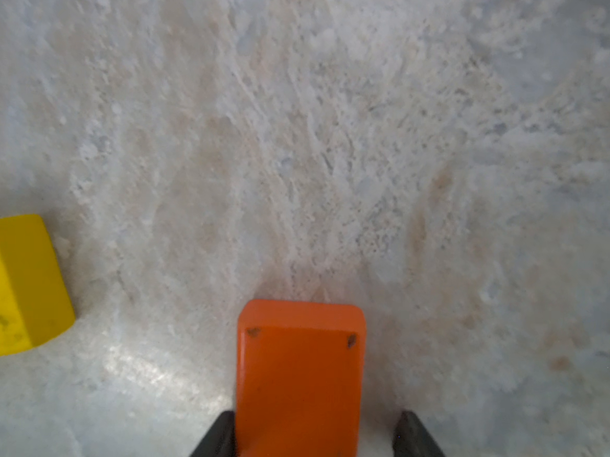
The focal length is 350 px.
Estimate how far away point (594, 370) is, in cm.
9.4
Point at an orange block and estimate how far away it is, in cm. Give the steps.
Location: (302, 343)
Endpoints: (235, 421), (359, 424)
Span in pixels = sqrt((359 - 235)**2 + (424 - 421)**2) = 124 px
Real span ~ 2.8 cm
Depth = focal length * real span / span in pixels = 350 * 2.8 / 124 = 7.9 cm
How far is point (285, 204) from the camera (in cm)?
9.0
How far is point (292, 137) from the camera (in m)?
0.088
